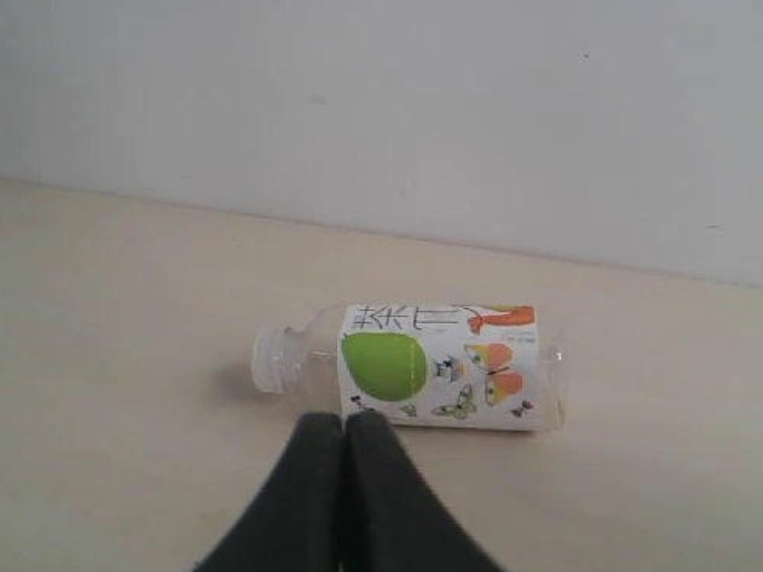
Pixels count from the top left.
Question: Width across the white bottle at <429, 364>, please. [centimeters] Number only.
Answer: 6.8

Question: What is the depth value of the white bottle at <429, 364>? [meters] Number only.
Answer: 0.423

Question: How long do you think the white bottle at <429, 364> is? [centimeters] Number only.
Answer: 18.0

